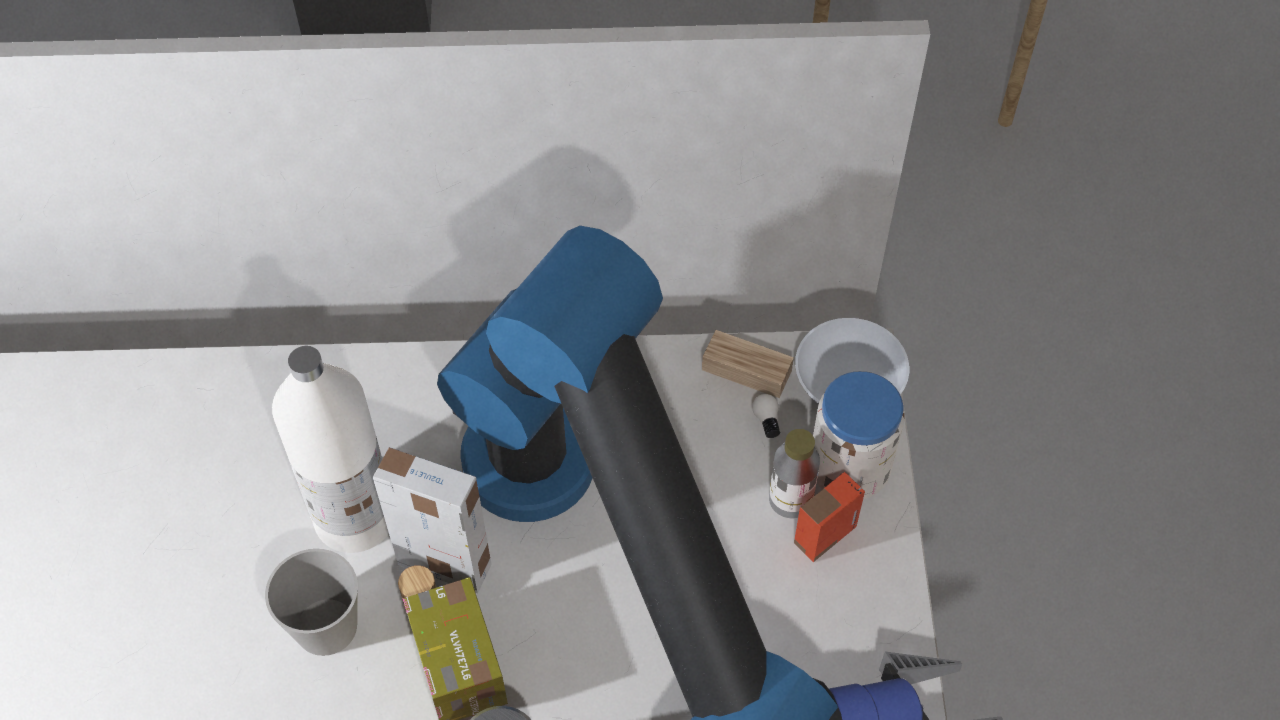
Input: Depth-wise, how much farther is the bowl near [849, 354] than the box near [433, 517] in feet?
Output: Around 0.9 feet
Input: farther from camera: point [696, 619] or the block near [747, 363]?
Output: The block near [747, 363]
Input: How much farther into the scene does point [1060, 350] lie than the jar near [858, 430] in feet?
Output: Around 4.0 feet
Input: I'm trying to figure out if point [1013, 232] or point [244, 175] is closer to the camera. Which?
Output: Point [244, 175]
